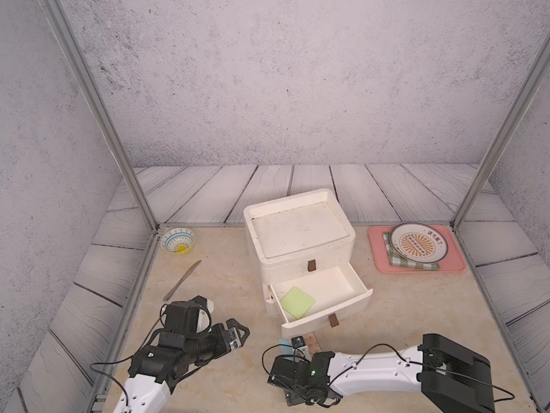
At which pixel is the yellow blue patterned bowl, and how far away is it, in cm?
(177, 241), 117.0 cm
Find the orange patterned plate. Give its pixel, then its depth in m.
(421, 242), 1.160 m
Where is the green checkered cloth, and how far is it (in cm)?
(395, 259), 110.4 cm
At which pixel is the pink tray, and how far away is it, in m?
(453, 261), 1.112 m
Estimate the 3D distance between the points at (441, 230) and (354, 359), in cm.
81.7
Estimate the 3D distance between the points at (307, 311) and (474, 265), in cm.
68.7
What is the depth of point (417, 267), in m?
1.08
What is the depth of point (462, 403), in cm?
43.6
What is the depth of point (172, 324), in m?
0.60
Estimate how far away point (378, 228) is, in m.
1.23
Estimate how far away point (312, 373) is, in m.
0.61
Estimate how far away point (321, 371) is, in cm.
59.7
